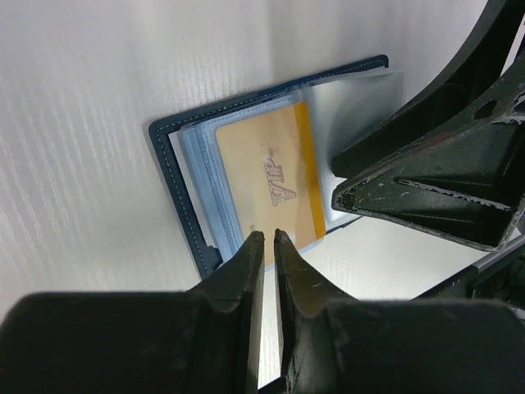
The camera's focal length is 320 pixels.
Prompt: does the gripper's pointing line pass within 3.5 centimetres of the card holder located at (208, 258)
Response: No.

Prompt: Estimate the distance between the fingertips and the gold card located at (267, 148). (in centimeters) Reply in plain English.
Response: Around 5.2 centimetres, I'd say.

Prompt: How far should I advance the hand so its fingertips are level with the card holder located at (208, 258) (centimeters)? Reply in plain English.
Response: Still 0.7 centimetres.

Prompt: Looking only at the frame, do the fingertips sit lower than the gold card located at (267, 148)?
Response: Yes.

